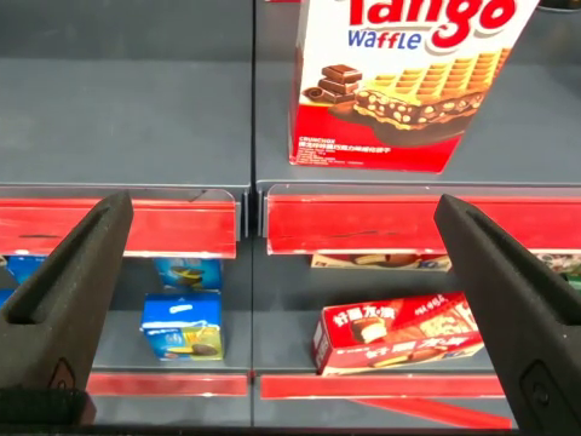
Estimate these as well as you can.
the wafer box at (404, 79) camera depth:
199 mm
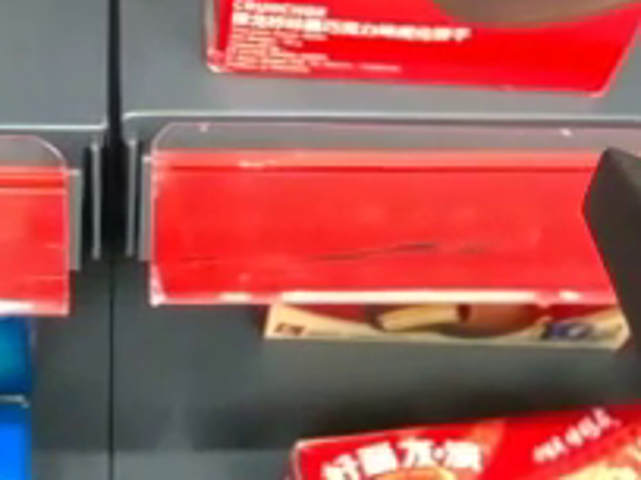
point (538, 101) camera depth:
260 mm
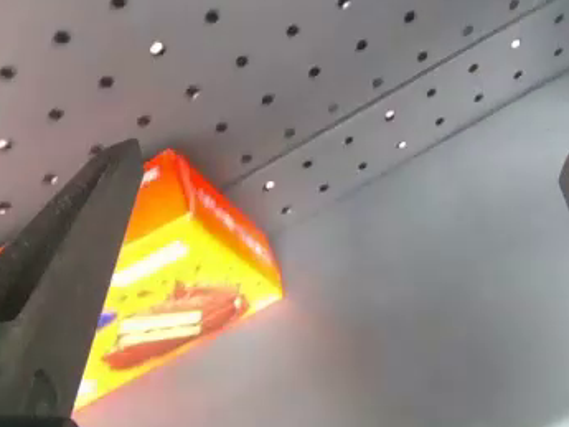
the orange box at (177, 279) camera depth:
252 mm
